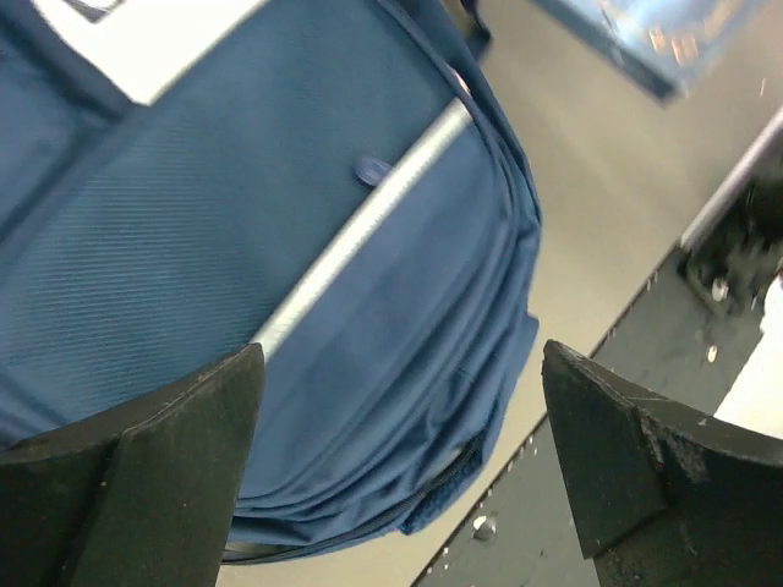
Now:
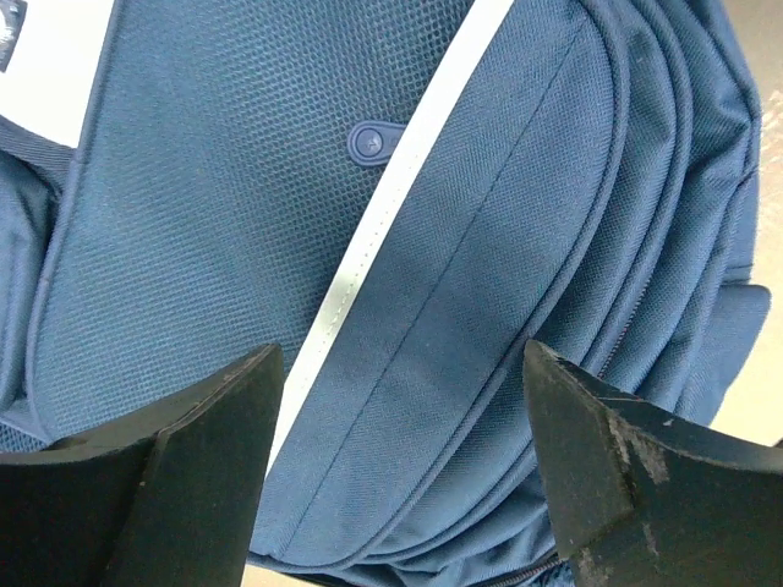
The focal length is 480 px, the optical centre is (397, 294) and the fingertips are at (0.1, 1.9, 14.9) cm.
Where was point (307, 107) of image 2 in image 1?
[337, 134]
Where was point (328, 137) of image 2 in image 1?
[344, 157]
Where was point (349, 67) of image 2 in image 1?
[368, 120]
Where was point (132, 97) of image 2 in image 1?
[217, 86]
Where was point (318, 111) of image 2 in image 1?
[342, 139]
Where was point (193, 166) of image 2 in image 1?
[243, 144]
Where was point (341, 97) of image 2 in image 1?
[359, 135]
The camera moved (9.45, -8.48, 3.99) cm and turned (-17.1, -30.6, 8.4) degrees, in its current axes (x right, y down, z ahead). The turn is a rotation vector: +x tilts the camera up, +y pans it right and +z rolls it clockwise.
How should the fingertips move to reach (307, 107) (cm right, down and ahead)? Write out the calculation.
Same point in image 1: (337, 134)
Lens distortion: small
Without the rotation = (337, 134) rotated by (17.1, 30.6, -8.4) degrees = (576, -79)
Disparity in x = 576 - 307 = 269 px
Pixels from centre = 576 - 397 = 179 px
Depth = (focal length · move right - pixels from centre · move ahead) / disparity = (480 · 9.45 - 179 · 3.99) / 269 = (4536 - 714.21) / 269 = 3821.79 / 269 = 14.2 cm
Right of the camera = (x - centre x) · depth / focal length = (307 - 397) · 14.2 / 480 = -2.7 cm
Down from the camera = (y - centre y) · depth / focal length = (107 - 294) · 14.2 / 480 = -5.5 cm
From the fingertips = (right, down, depth) - fingertips = (-2.7, -5.5, 14.2) - (0.1, 1.9, 14.9) = (-2.8, -7.4, -0.7) cm
Would the fingertips close on that exact spot? no
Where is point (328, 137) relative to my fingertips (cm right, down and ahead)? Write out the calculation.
Same point in image 1: (344, 157)
Lens distortion: small
Without the rotation = (344, 157) rotated by (17.1, 30.6, -8.4) degrees = (589, -51)
Disparity in x = 589 - 328 = 261 px
Pixels from centre = 589 - 397 = 192 px
Depth = (focal length · move right - pixels from centre · move ahead) / disparity = (480 · 9.45 - 192 · 3.99) / 261 = (4536 - 766.08) / 261 = 3769.92 / 261 = 14.4 cm
Right of the camera = (x - centre x) · depth / focal length = (328 - 397) · 14.4 / 480 = -2.1 cm
Down from the camera = (y - centre y) · depth / focal length = (137 - 294) · 14.4 / 480 = -4.7 cm
From the fingertips = (right, down, depth) - fingertips = (-2.1, -4.7, 14.4) - (0.1, 1.9, 14.9) = (-2.2, -6.6, -0.5) cm
Would the fingertips close on that exact spot? no
